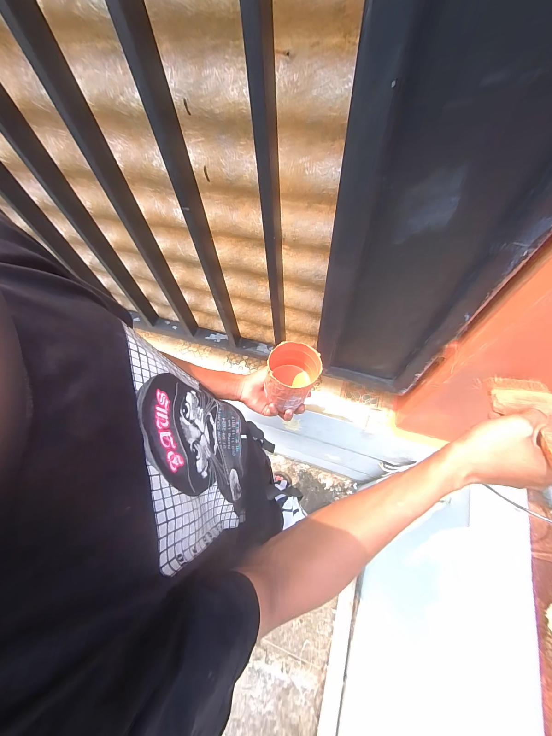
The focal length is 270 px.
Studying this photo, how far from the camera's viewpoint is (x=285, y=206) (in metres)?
0.395

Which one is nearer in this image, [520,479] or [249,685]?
[520,479]

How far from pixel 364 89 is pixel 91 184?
1.562ft

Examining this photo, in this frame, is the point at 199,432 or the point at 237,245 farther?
the point at 237,245

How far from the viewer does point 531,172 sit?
0.235m

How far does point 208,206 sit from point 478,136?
0.347 metres

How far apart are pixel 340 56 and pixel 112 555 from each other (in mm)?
442

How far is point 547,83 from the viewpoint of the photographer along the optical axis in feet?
0.632

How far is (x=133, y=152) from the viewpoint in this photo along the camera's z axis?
38.3cm

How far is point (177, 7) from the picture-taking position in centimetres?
24.6

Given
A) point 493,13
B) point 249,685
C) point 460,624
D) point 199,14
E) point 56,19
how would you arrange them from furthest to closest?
point 249,685
point 460,624
point 56,19
point 199,14
point 493,13

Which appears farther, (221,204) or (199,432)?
(221,204)

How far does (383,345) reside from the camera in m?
0.509

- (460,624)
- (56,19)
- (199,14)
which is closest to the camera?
(199,14)

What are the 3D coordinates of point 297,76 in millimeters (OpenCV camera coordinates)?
(21, -290, 268)

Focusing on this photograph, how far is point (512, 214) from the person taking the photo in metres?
0.264

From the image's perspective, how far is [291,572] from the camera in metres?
0.280

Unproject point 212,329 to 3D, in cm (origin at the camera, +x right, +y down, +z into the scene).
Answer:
(-16.6, -10.2, 70.5)

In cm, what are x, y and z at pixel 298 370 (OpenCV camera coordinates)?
(4.4, 0.5, 52.0)

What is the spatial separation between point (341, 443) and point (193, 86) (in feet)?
2.742

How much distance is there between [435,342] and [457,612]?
1.040 meters

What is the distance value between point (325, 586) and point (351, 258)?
1.237 feet

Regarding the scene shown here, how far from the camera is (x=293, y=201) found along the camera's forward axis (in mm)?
378
